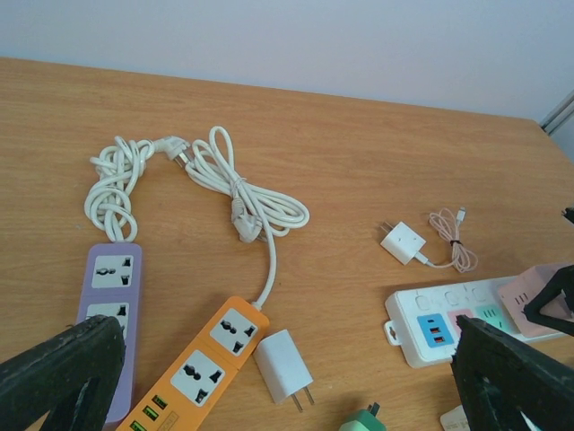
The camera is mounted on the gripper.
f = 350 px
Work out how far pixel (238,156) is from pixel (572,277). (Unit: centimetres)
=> 40.6
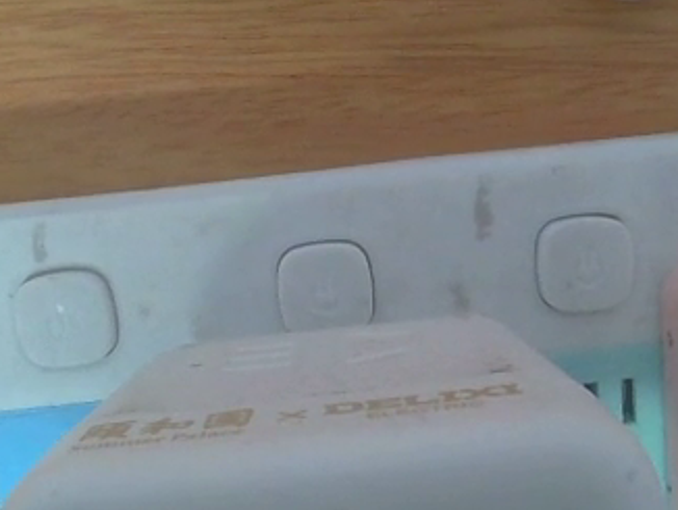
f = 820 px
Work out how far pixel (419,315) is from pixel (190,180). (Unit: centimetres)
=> 5.5
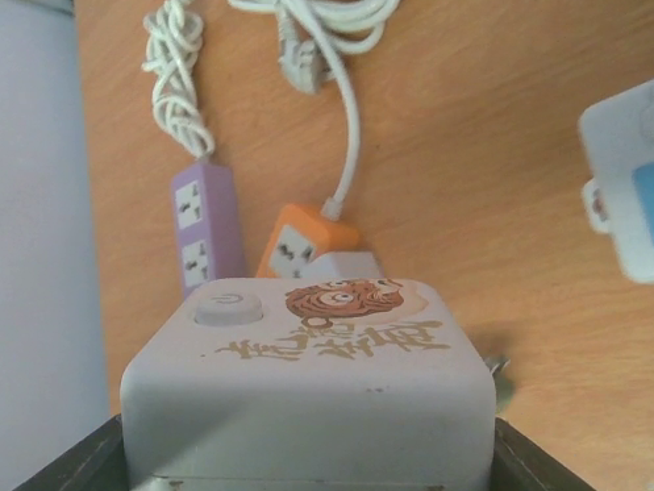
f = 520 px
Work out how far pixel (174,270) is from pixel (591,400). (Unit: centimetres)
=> 37.0
